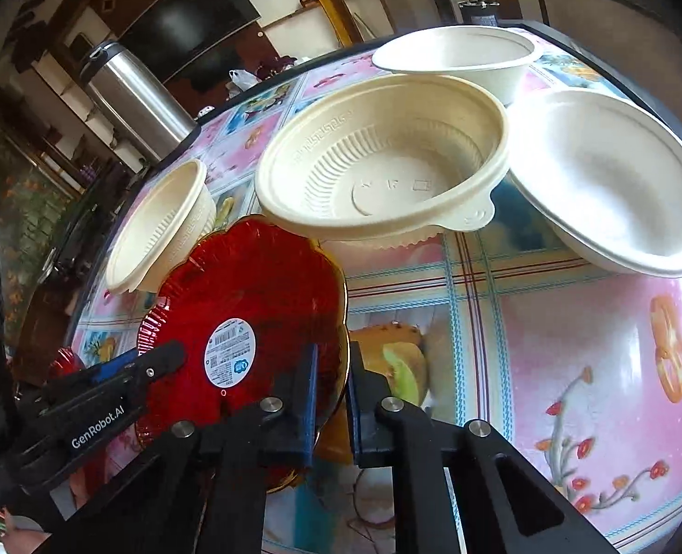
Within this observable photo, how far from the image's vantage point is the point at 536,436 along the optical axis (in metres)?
0.081

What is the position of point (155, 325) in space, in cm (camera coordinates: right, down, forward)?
(-12.7, 3.3, 16.5)

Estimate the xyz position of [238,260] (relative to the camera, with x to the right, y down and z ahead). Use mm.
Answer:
(-63, -10, 170)

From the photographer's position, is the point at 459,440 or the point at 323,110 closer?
the point at 459,440

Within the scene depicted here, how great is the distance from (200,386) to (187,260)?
83mm

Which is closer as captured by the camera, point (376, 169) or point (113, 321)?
point (376, 169)

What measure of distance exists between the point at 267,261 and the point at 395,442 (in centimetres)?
12.3

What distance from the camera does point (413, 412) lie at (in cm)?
7.4

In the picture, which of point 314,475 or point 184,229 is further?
point 184,229

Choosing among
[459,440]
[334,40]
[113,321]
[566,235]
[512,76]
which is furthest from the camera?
[334,40]

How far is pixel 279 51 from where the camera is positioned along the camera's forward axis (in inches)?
65.54

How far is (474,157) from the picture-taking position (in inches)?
5.74

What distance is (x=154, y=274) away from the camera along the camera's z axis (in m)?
0.180

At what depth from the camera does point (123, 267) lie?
22.4 centimetres

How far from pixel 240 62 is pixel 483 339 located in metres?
2.491

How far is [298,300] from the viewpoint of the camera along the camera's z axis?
14.9cm

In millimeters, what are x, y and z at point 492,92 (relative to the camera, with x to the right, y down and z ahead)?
(112, -134, 154)

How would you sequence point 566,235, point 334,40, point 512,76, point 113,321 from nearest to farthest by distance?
point 566,235, point 512,76, point 113,321, point 334,40

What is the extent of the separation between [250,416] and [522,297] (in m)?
0.119

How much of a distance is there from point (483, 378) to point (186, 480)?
111mm

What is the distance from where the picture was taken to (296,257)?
0.493 feet

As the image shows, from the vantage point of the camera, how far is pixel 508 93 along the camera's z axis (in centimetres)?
15.9

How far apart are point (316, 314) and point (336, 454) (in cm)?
6.8
